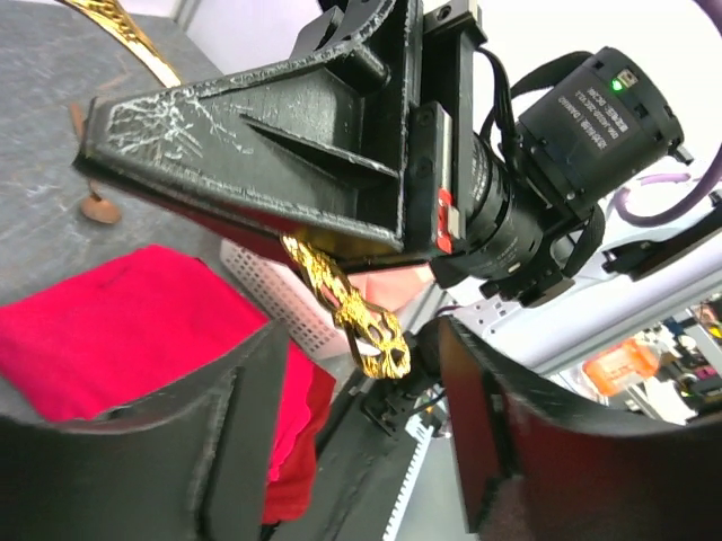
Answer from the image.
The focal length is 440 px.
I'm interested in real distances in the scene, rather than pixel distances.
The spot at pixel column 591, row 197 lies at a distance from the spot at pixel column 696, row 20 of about 23.6 in.
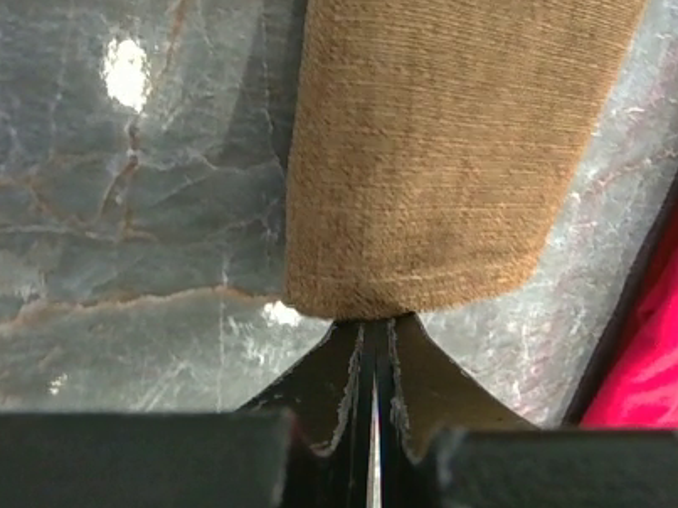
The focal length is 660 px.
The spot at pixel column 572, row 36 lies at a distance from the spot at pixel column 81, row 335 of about 4.4 in.
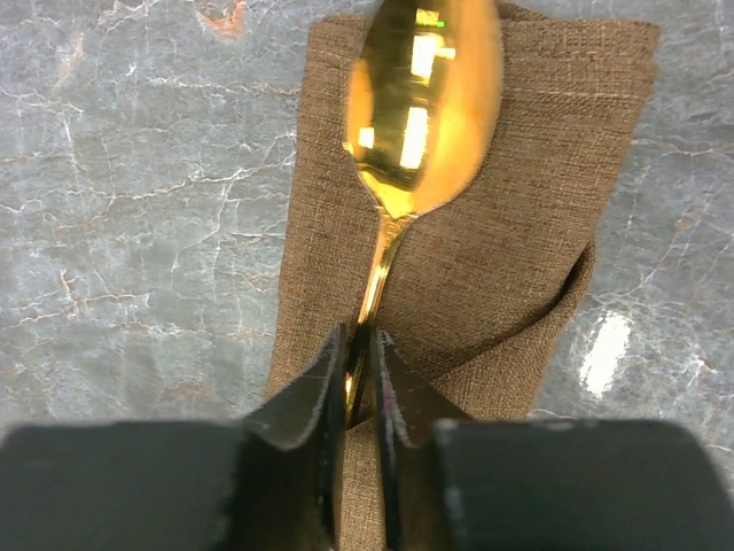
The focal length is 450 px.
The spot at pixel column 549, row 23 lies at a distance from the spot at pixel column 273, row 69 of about 3.6 in.
